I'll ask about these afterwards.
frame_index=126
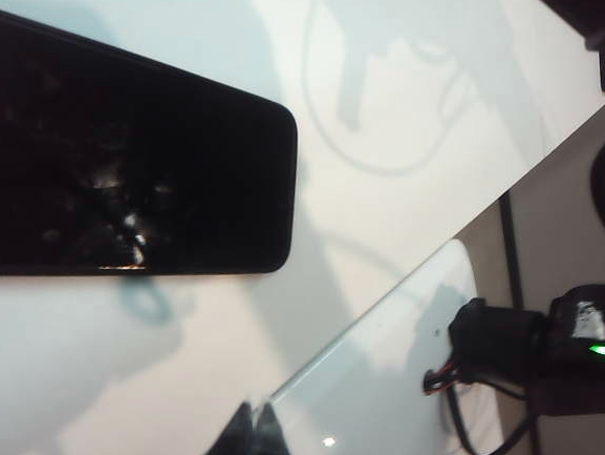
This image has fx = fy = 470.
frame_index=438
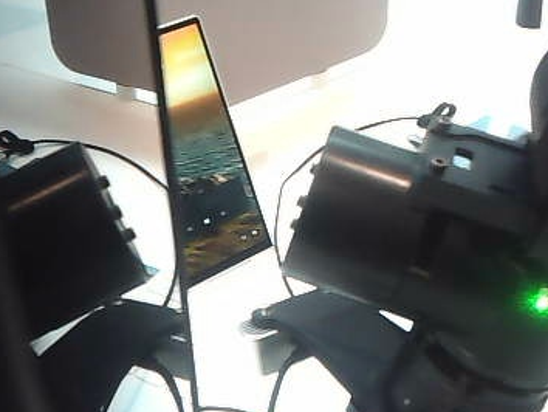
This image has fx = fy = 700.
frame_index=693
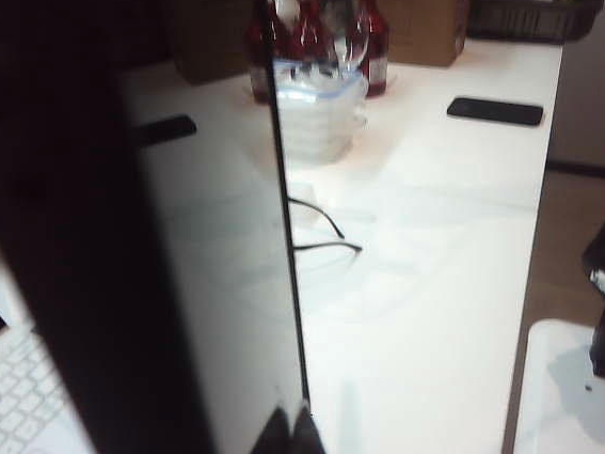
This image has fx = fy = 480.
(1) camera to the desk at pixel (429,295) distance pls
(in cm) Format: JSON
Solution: {"answer_cm": 51.8}
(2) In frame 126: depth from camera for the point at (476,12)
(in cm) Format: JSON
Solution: {"answer_cm": 40.0}
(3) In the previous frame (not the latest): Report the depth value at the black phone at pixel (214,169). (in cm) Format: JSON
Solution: {"answer_cm": 55.2}
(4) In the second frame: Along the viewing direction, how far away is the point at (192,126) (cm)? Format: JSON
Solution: {"answer_cm": 53.8}
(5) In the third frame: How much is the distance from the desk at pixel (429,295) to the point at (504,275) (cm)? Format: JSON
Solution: {"answer_cm": 9.2}
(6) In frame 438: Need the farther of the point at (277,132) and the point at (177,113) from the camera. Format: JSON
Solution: {"answer": "point at (277,132)"}
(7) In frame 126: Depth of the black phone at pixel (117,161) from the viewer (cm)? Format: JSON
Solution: {"answer_cm": 16.8}
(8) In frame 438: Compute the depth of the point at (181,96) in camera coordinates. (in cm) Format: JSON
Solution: {"answer_cm": 53.1}
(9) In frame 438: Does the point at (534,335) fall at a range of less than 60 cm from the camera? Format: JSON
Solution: {"answer": true}
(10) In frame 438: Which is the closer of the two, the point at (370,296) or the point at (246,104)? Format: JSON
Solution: {"answer": "point at (370,296)"}
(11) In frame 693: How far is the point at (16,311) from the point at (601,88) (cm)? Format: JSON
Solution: {"answer_cm": 207.0}
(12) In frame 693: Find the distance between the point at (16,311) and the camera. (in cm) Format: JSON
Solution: {"answer_cm": 52.9}
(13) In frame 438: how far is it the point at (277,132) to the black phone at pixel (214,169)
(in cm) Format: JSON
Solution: {"answer_cm": 22.4}
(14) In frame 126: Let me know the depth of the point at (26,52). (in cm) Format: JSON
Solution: {"answer_cm": 14.6}
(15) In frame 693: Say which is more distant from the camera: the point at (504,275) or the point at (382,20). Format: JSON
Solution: {"answer": "point at (382,20)"}
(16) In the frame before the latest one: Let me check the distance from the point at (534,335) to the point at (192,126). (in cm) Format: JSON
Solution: {"answer_cm": 35.1}
